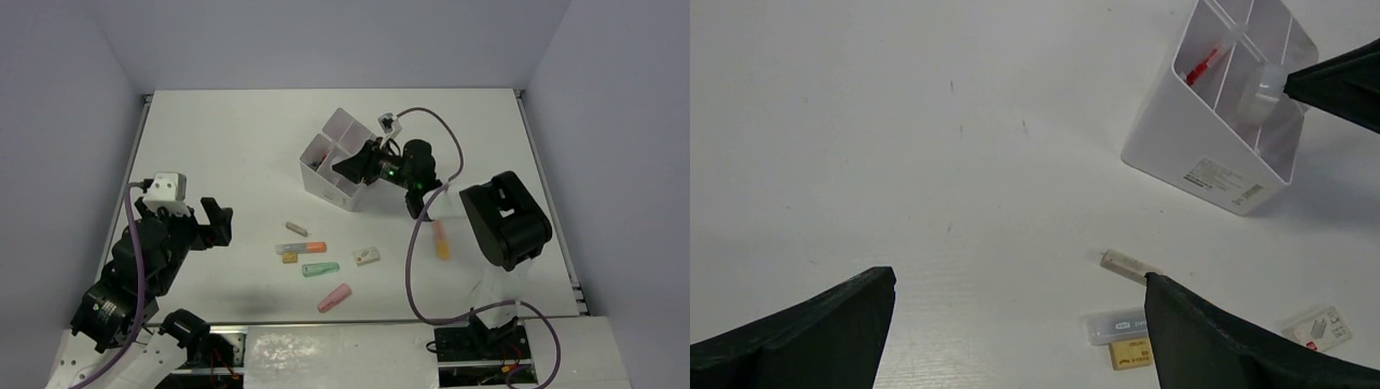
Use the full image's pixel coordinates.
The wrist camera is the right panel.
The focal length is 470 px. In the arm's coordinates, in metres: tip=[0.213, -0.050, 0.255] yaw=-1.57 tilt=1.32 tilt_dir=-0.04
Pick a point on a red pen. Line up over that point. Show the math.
Red pen: at (1201, 65)
Spot straight below the gripper: (978, 378)
Error right in the image ≈ 0.182 m
Error up in the image ≈ 0.265 m
Image right, in the arm's axes = (cos(yaw), sin(yaw)) = (cos(-1.57), sin(-1.57)) = (0.001, -1.000)
Image up, in the arm's axes = (-sin(yaw), cos(yaw)) = (1.000, 0.001)
Move = error right · image right + error up · image up = 0.182 · (0.001, -1.000) + 0.265 · (1.000, 0.001) = (0.265, -0.182) m
Target = tip + move = (0.213, -0.050) + (0.265, -0.182) = (0.478, -0.232) m
Distance to move = √(0.265² + (-0.182)²) = 0.321 m
Lined up before moving (within 0.02 m)? 0.321 ≥ 0.02, so no
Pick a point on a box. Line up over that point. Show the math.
Box: at (1212, 167)
Spot straight below the gripper: (978, 378)
Error right in the image ≈ 0.199 m
Error up in the image ≈ 0.182 m
Image right, in the arm's axes = (cos(yaw), sin(yaw)) = (cos(-1.57), sin(-1.57)) = (0.001, -1.000)
Image up, in the arm's axes = (-sin(yaw), cos(yaw)) = (1.000, 0.001)
Move = error right · image right + error up · image up = 0.199 · (0.001, -1.000) + 0.182 · (1.000, 0.001) = (0.182, -0.199) m
Target = tip + move = (0.213, -0.050) + (0.182, -0.199) = (0.395, -0.249) m
Distance to move = √(0.182² + (-0.199)²) = 0.270 m
Lined up before moving (within 0.02 m)? 0.270 ≥ 0.02, so no
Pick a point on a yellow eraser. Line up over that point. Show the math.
Yellow eraser: at (1130, 353)
Spot straight below the gripper: (978, 378)
Error right in the image ≈ 0.123 m
Error up in the image ≈ 0.022 m
Image right, in the arm's axes = (cos(yaw), sin(yaw)) = (cos(-1.57), sin(-1.57)) = (0.001, -1.000)
Image up, in the arm's axes = (-sin(yaw), cos(yaw)) = (1.000, 0.001)
Move = error right · image right + error up · image up = 0.123 · (0.001, -1.000) + 0.022 · (1.000, 0.001) = (0.022, -0.123) m
Target = tip + move = (0.213, -0.050) + (0.022, -0.123) = (0.235, -0.173) m
Distance to move = √(0.022² + (-0.123)²) = 0.125 m
Lined up before moving (within 0.02 m)? 0.125 ≥ 0.02, so no
